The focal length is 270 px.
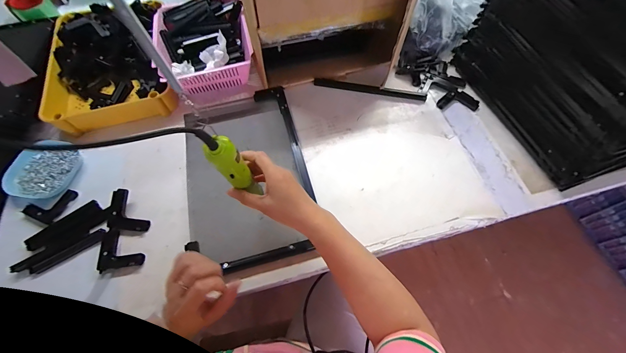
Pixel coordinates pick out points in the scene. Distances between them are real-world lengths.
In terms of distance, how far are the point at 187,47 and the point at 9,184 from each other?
0.472 m

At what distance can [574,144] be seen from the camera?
524 mm

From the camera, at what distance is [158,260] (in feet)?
1.651

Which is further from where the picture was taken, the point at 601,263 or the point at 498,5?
the point at 601,263

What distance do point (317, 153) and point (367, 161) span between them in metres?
0.113

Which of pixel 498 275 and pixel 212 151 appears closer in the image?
pixel 212 151

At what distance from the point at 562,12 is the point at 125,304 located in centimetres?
92.8

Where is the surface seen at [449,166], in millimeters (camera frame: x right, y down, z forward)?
(292, -21, 588)

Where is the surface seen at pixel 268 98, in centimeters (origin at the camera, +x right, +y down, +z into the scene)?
(-10.9, -19.1, 67.5)

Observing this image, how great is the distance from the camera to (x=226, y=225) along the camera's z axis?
537 mm

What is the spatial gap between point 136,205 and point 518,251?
4.724 feet

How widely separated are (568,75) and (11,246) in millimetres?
1084

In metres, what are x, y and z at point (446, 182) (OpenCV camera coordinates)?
(0.279, 0.012, 0.575)

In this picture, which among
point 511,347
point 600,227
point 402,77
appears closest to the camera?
point 402,77

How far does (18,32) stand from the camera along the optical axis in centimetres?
77.0

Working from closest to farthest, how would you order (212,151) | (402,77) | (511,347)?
1. (212,151)
2. (402,77)
3. (511,347)

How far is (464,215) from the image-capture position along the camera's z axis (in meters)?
0.542

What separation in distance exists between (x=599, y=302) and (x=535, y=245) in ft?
0.988

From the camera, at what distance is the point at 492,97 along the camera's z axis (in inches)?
25.92

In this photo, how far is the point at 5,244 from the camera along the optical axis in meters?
0.510

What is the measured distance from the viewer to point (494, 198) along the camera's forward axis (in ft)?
1.821

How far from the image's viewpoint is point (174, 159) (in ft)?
1.930

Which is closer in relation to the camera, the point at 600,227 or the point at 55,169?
the point at 55,169
